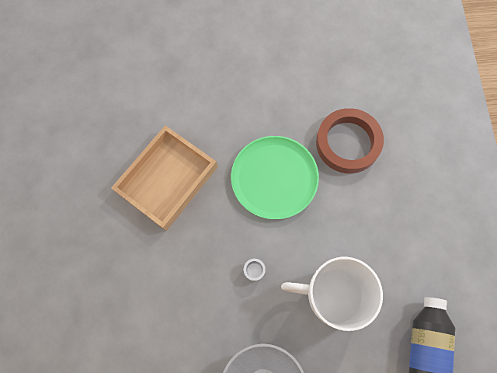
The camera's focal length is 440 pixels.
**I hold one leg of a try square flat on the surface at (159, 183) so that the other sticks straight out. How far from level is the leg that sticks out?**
90°

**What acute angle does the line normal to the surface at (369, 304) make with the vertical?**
85°

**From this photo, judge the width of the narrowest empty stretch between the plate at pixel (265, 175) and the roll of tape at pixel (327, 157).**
14mm

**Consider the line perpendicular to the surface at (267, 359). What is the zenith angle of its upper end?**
44°

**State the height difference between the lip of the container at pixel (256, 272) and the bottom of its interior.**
17mm

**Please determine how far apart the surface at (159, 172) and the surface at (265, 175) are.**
173mm

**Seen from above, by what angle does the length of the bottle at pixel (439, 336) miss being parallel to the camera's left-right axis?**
79°

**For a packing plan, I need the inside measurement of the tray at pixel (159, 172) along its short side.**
94mm

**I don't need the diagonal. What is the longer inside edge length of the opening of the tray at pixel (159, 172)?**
120mm

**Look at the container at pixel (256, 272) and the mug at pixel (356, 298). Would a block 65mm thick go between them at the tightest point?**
nope

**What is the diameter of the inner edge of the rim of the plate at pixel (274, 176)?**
136mm

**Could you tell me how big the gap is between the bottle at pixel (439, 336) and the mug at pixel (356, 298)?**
66mm

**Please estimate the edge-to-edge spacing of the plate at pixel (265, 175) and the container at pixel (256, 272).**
66mm

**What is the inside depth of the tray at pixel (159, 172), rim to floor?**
20mm

